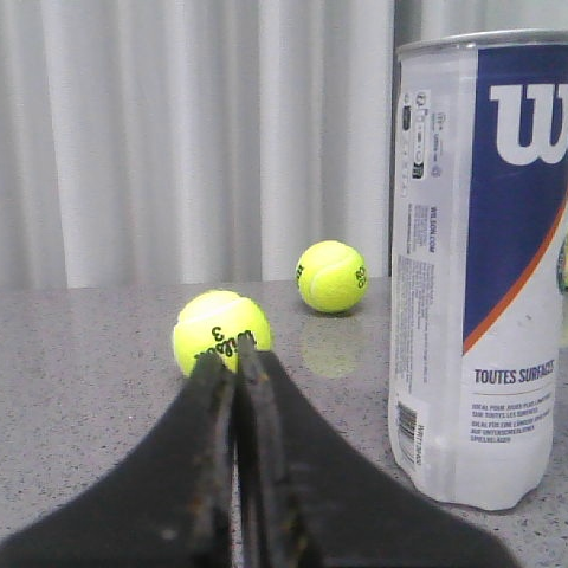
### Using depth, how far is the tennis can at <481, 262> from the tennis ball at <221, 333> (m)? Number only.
0.180

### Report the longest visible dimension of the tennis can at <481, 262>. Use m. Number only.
0.207

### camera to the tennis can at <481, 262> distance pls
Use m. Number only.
0.238

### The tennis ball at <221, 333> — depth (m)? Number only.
0.374

